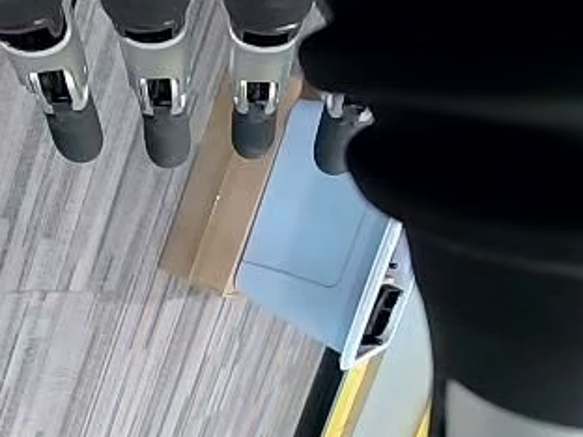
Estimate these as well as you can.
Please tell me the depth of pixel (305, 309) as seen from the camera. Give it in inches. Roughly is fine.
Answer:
About 34 in.
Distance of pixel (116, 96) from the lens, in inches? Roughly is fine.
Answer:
About 29 in.
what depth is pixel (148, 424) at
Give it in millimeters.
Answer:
About 1063 mm.
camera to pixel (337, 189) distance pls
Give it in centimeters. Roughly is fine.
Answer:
About 85 cm.
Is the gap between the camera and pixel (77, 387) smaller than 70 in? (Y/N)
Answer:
Y.
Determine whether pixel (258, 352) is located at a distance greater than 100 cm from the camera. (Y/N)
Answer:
Y.
